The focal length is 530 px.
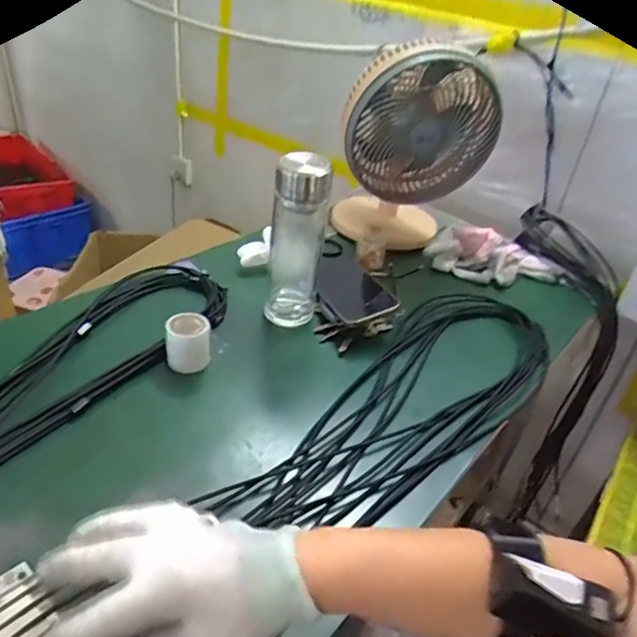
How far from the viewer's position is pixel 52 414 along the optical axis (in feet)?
1.67

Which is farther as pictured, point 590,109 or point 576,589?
point 590,109

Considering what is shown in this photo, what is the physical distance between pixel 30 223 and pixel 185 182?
0.76m

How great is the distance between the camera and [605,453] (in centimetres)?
116.8

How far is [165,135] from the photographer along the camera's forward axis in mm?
1738

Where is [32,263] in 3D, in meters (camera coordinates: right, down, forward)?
(-1.145, -0.222, 2.119)

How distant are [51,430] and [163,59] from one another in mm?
1447

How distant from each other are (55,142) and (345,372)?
198.7 cm

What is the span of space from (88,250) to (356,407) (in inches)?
56.56

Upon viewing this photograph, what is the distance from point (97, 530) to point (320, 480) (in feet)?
0.69

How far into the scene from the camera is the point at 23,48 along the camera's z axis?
205.1 cm

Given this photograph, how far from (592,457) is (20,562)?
3.827ft

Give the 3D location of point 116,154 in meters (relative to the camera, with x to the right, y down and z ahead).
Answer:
(-0.732, -0.597, 1.923)

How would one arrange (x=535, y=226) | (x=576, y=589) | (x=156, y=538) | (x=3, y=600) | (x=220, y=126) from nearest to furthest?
(x=576, y=589), (x=156, y=538), (x=3, y=600), (x=535, y=226), (x=220, y=126)

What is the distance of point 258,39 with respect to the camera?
134.6cm

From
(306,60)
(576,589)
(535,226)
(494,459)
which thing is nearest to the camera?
(576,589)

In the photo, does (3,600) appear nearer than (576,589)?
No

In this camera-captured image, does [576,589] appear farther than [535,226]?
No

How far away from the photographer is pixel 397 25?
1.09 m

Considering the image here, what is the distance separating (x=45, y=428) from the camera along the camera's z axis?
0.50 meters

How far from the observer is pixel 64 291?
1648mm

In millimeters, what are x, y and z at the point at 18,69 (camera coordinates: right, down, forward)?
(-1223, -1014, 2157)

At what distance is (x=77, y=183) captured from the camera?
2146mm
